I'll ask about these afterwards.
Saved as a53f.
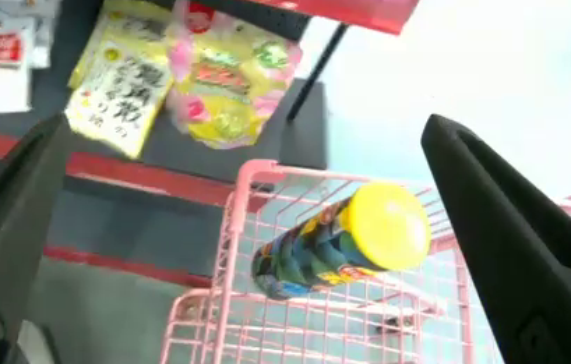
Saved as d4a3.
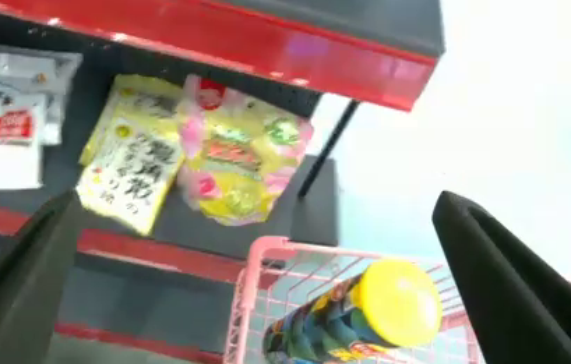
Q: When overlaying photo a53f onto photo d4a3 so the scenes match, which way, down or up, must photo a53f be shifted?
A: Down
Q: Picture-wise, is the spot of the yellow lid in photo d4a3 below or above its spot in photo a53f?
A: Below
